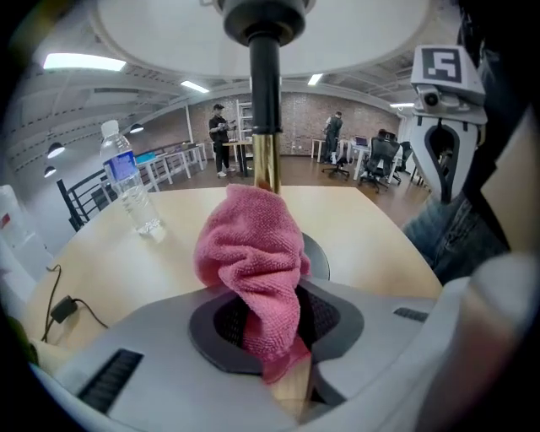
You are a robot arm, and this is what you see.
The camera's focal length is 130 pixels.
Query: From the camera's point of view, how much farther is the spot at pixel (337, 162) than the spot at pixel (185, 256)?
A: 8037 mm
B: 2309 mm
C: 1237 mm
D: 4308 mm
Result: B
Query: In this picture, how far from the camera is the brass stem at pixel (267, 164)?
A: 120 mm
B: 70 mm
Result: B
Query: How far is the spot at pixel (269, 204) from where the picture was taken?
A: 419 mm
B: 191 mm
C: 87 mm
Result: C
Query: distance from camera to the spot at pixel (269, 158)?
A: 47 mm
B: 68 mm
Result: B
